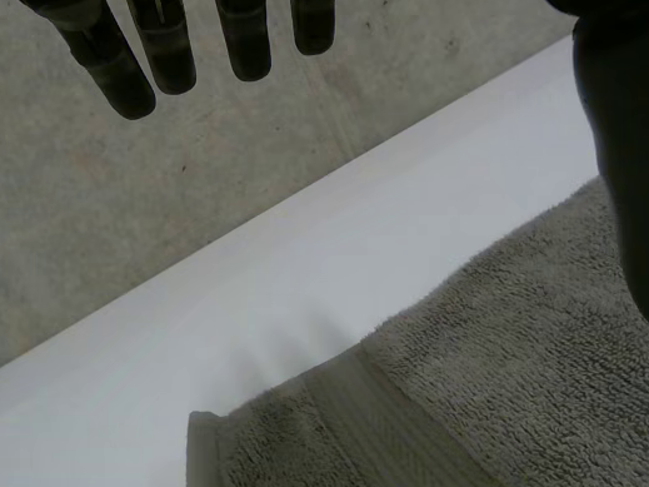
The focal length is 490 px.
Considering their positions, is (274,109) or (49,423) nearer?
(49,423)

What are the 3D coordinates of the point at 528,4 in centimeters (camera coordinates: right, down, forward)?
(31.3, -36.8, 74.4)

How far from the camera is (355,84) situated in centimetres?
67.0

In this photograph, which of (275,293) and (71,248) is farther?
(71,248)

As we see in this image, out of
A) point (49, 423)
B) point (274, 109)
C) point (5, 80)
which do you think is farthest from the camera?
point (274, 109)

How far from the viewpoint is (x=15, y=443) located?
15.61 inches

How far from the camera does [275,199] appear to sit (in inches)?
26.00

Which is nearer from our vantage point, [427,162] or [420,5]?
[427,162]

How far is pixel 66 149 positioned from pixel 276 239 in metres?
0.268

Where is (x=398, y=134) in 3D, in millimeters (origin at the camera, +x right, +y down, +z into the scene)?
(104, -153, 689)

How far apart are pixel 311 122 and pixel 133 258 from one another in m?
0.291

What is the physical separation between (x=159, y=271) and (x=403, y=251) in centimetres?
36.3

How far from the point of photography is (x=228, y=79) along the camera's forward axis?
0.609 meters

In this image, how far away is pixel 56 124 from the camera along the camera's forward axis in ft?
1.811

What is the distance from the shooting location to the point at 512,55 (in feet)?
2.461

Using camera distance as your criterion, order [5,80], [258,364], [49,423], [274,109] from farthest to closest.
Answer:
1. [274,109]
2. [5,80]
3. [49,423]
4. [258,364]

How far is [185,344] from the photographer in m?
0.405

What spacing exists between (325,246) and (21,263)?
372mm

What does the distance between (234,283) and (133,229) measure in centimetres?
20.7

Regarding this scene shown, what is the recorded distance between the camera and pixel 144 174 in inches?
23.51

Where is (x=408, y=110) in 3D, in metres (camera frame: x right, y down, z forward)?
(0.121, -0.192, 0.706)

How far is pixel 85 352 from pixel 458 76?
2.009ft

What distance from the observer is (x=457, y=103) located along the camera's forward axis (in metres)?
0.700
